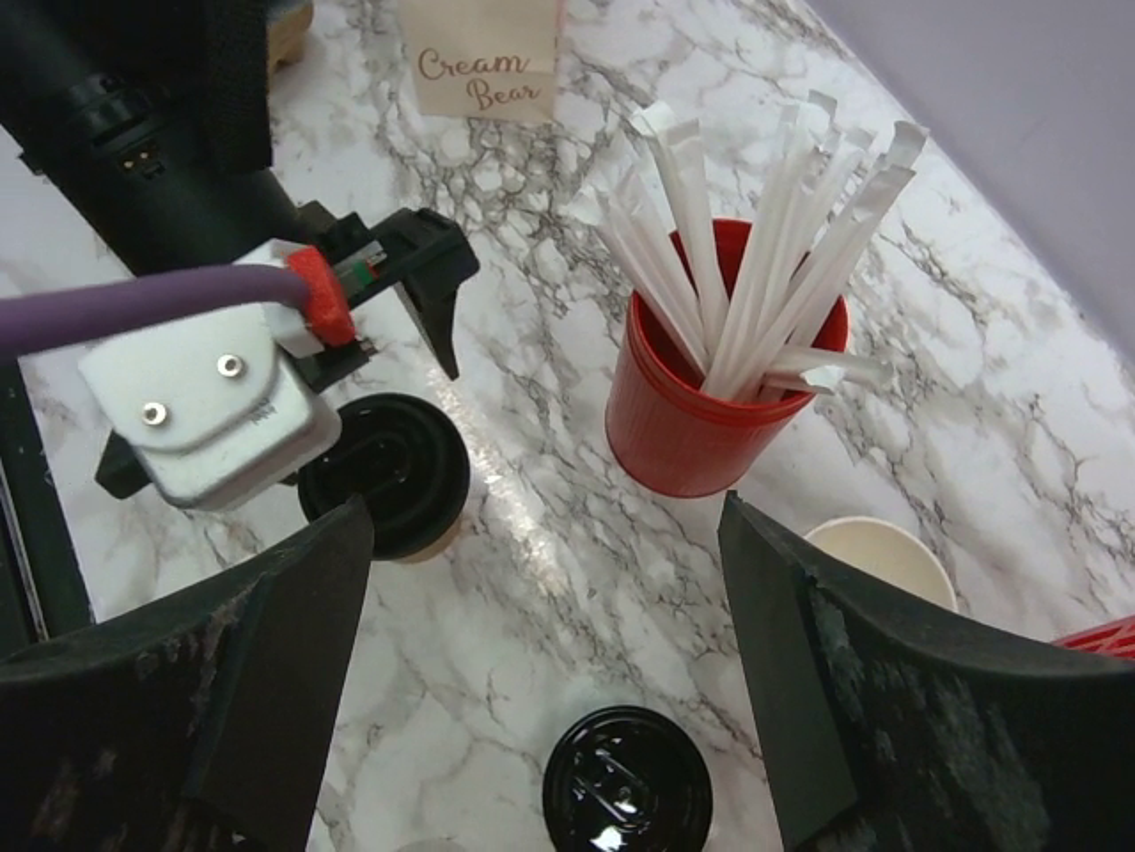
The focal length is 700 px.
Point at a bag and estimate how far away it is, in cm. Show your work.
Pixel: (483, 54)
Opposite edges: (410, 61), (554, 61)
Size in the image = 554 - 410 = 144 px
True size ~ 10.9 cm
Distance from the camera = focal length * true size / size in the image = 700 * 10.9 / 144 = 53.0 cm
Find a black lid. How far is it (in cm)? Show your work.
Pixel: (628, 788)
Opposite edges: (545, 779), (708, 779)
Size in the image = 708 - 545 = 163 px
True size ~ 8.7 cm
Distance from the camera = focal length * true size / size in the image = 700 * 8.7 / 163 = 37.4 cm
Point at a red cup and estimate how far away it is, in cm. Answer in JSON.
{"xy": [683, 442], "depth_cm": 37.3}
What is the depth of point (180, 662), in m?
0.08
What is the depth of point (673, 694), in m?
0.41
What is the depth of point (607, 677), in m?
0.42
